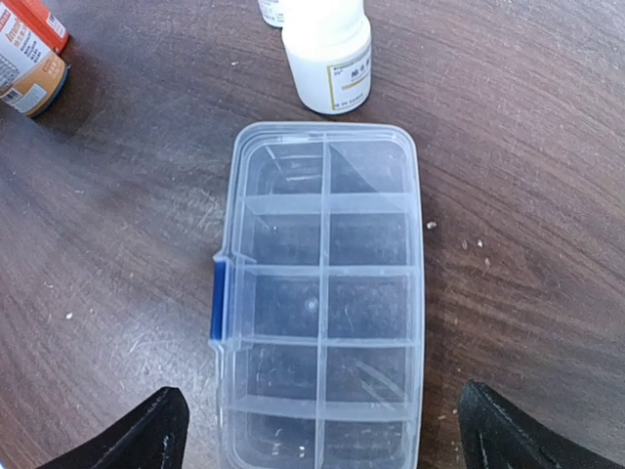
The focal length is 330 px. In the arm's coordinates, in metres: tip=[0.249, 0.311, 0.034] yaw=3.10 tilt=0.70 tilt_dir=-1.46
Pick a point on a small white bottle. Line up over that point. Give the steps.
Small white bottle: at (326, 33)
Spot straight below the gripper: (331, 394)
Offset right in the image ≈ 0.007 m
Offset up in the image ≈ 0.116 m
Image right, in the arm's axes = (cos(yaw), sin(yaw)) = (cos(3.10), sin(3.10)) = (-0.999, 0.042)
Image up, in the arm's axes = (-sin(yaw), cos(yaw)) = (-0.042, -0.999)
Move = offset right * image right + offset up * image up = 0.007 * (-0.999, 0.042) + 0.116 * (-0.042, -0.999) = (-0.012, -0.116) m
Goal = tip + move = (0.249, 0.311) + (-0.012, -0.116) = (0.237, 0.195) m
Length of the move = sqrt((-0.012)^2 + (-0.116)^2) = 0.117 m
Lined up before the move (within 0.02 m)? 0.117 >= 0.02, so no
